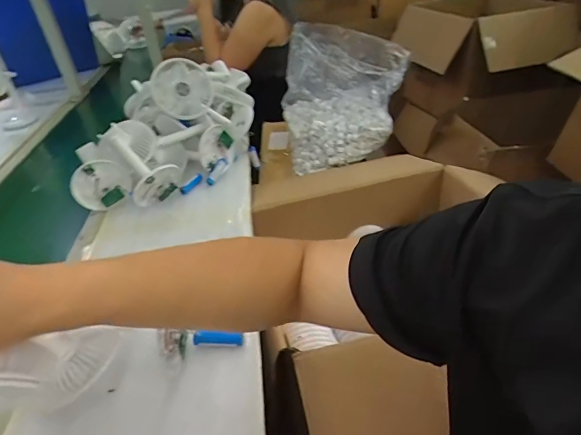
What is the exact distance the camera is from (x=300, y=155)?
1.062 metres

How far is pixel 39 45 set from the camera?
1519mm

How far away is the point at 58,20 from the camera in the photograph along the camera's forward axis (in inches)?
59.14

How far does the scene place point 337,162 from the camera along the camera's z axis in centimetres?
102.9

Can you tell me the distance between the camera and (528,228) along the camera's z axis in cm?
22.6

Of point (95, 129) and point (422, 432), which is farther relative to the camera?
point (95, 129)

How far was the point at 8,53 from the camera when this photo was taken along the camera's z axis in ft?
5.032

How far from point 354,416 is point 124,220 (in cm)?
57.7

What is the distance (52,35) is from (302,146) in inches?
44.00

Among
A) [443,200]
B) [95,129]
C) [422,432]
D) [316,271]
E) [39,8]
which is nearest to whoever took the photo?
[316,271]

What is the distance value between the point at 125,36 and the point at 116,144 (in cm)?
192.2

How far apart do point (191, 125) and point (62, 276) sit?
71.7 centimetres

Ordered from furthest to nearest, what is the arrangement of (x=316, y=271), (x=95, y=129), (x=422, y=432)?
(x=95, y=129) > (x=422, y=432) > (x=316, y=271)

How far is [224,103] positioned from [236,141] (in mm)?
162

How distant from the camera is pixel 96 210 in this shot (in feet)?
2.750

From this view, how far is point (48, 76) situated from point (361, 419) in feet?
5.608

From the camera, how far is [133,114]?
1087 mm

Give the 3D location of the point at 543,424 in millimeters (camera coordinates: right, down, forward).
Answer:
(137, 112, 217)

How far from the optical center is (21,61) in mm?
1554

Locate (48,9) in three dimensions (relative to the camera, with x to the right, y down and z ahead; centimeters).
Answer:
(-87.3, -75.3, 145.0)

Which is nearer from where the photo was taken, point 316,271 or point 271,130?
point 316,271

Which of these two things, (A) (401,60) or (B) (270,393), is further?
(A) (401,60)

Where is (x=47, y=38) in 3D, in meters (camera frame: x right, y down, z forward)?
(-0.905, -0.667, 1.496)
